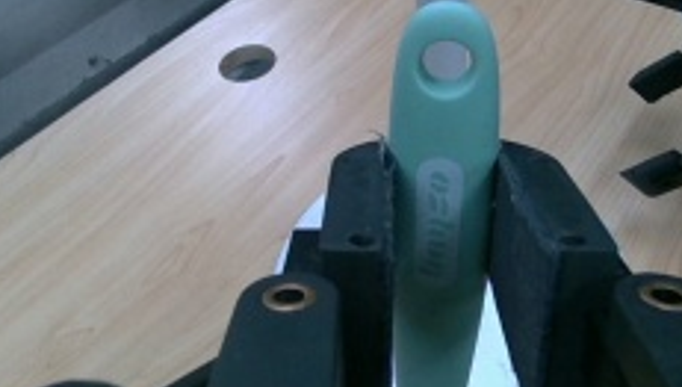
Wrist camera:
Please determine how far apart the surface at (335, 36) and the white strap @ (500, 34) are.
I don't see a white strap.
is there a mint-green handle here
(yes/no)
Yes
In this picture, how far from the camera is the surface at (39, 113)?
1451mm
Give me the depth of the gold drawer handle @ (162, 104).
I can't answer that: there isn't a gold drawer handle in the photo.
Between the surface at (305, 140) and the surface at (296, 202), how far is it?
60mm
